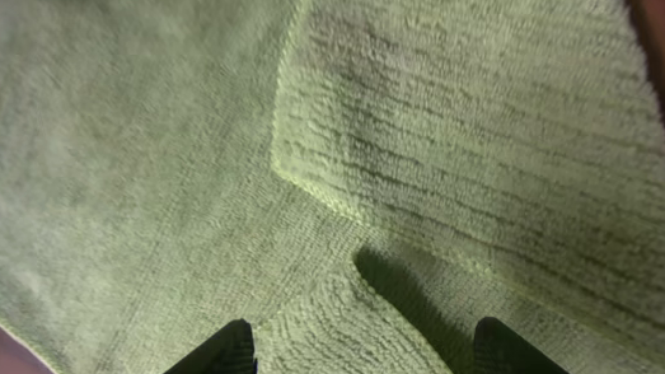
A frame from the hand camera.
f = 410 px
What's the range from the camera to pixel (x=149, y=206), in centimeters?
16.1 centimetres.
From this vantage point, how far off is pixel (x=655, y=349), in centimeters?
10.8 centimetres.
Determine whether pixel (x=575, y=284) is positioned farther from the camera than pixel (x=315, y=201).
No.
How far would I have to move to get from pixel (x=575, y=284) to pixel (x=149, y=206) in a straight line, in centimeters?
14.8 centimetres.
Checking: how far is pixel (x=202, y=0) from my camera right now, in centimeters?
14.3 centimetres.
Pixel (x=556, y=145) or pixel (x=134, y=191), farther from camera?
Pixel (x=134, y=191).
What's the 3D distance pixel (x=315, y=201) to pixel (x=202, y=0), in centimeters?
7.7 centimetres.
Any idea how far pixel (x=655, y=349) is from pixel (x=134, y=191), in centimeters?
18.0 centimetres.
